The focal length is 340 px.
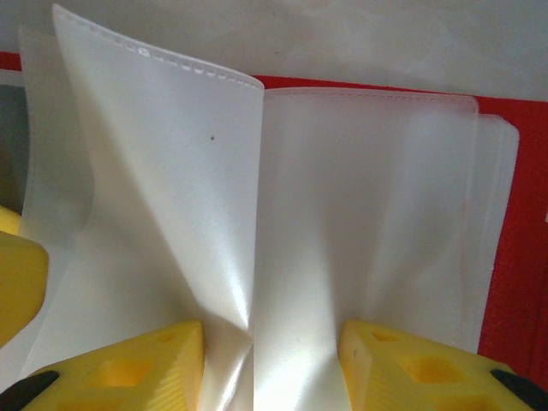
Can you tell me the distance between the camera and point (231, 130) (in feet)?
0.285

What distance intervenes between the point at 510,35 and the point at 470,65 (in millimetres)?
11

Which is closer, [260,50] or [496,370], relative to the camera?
[496,370]

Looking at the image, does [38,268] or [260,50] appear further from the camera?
[260,50]

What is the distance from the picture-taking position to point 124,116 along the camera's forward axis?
8.7cm

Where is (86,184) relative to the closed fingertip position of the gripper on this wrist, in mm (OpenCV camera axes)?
(-53, -42, 0)

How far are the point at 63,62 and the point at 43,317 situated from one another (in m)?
0.071

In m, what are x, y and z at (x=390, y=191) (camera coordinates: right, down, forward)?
(0.029, -0.004, 0.084)

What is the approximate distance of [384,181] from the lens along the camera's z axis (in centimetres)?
8.4

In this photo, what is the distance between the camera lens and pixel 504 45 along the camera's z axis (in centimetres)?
8.2

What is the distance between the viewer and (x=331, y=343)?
9.0cm

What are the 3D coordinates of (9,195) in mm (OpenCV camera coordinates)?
(-76, -4, 96)

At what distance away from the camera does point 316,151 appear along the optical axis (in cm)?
8.5

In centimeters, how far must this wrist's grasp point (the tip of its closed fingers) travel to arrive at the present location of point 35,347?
7.0

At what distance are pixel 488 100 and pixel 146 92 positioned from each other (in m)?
0.087

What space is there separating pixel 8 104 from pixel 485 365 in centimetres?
13.3

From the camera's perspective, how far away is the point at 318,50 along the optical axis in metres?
0.086

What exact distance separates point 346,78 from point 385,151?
22 mm

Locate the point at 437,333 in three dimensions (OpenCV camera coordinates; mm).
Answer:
(43, 33, 87)

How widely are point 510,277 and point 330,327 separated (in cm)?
4.8

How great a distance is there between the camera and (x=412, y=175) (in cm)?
8.4

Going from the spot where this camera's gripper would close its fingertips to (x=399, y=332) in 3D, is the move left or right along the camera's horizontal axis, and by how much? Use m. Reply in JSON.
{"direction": "right", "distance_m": 0.029}

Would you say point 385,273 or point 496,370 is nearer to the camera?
point 496,370

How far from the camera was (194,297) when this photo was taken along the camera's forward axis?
0.090m
